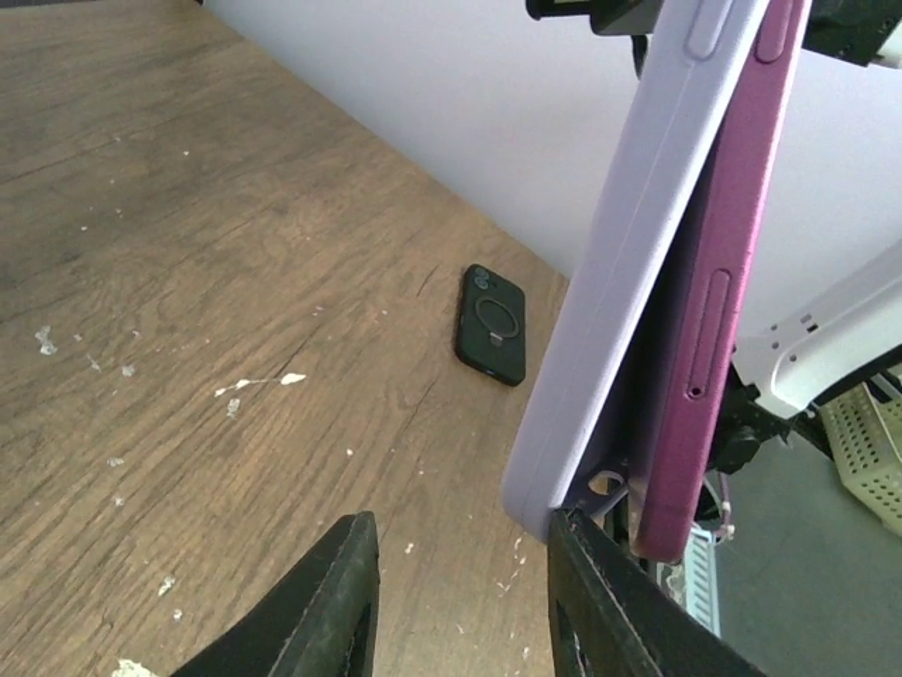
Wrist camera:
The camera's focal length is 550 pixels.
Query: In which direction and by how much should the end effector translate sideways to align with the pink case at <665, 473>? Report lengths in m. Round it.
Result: 0.04 metres right.
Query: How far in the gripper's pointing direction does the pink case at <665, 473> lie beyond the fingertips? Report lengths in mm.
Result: Approx. 9 millimetres.
